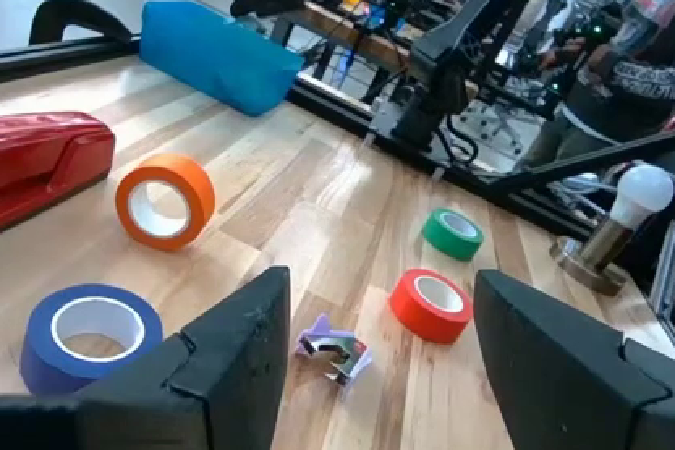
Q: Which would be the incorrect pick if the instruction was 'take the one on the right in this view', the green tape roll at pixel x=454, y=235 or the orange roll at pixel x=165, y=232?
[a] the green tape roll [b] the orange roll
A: [b]
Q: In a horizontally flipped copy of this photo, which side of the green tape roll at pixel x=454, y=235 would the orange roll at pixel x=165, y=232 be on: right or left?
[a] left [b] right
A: [b]
